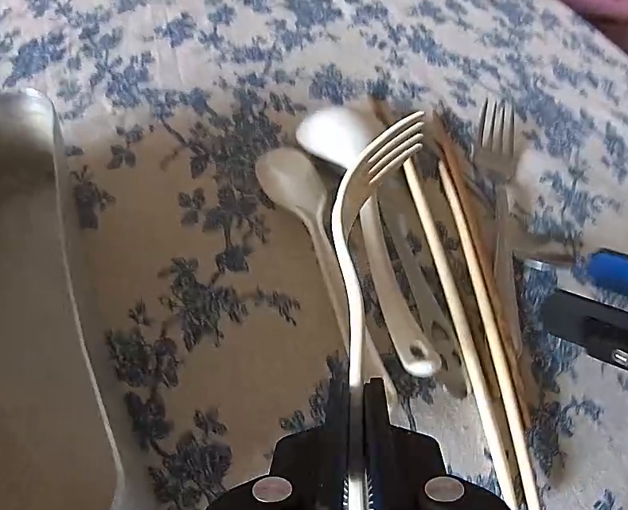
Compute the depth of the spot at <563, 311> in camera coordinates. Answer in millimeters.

Roughly 158 millimeters from the viewpoint.

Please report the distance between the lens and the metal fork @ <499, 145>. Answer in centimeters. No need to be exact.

It's about 30 centimeters away.

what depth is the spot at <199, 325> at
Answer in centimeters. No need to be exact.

Approximately 20 centimeters.

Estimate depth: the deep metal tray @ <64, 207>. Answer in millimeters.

About 175 millimeters.

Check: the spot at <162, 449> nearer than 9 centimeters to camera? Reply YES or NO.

NO

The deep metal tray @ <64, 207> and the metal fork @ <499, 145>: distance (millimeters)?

They're about 258 millimeters apart.

